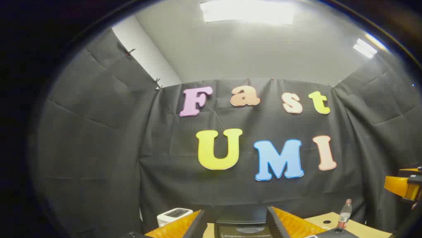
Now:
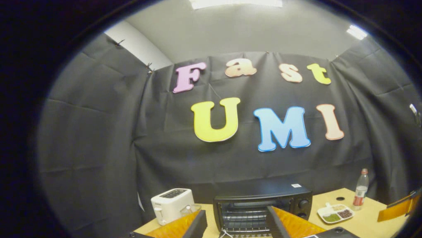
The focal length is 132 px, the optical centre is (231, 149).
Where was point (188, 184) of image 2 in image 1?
[189, 205]
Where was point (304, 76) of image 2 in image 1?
[304, 107]
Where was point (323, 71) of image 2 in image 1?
[324, 99]
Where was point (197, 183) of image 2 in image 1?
[198, 204]
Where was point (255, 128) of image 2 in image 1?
[254, 159]
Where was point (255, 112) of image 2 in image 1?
[255, 144]
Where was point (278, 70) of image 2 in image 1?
[280, 100]
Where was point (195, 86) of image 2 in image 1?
[200, 112]
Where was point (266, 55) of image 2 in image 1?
[270, 82]
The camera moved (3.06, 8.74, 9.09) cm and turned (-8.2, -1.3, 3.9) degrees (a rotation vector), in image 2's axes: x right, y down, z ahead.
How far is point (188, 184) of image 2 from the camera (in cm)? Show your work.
In image 1: (189, 205)
Lens distortion: too large to triangulate
Estimated depth ≈ 87.0 cm
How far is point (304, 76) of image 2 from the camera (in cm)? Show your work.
In image 1: (304, 107)
Lens distortion: too large to triangulate
Estimated depth ≈ 87.4 cm
